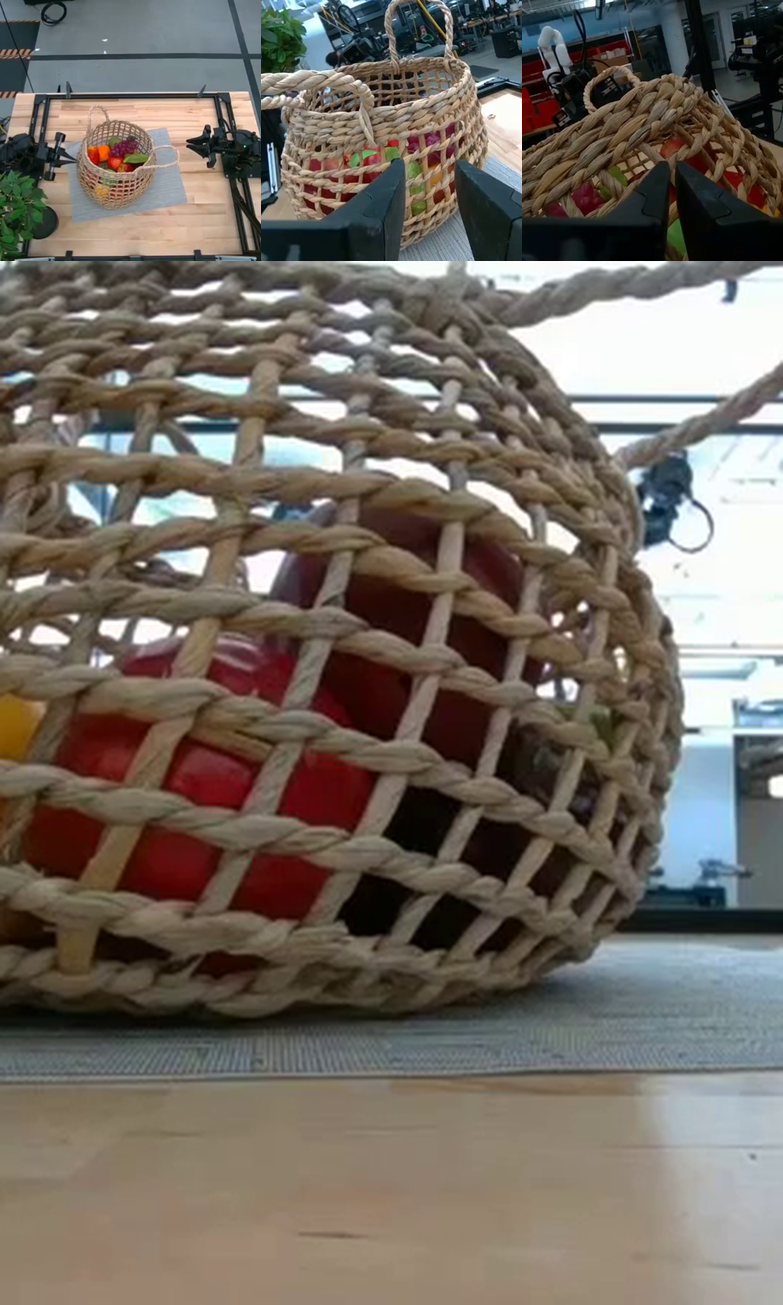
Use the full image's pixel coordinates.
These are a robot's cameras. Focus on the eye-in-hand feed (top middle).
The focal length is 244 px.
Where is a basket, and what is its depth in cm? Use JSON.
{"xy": [382, 140], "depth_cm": 20.7}
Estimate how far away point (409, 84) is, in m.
0.46
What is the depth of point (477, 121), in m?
0.26
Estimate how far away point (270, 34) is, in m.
0.52
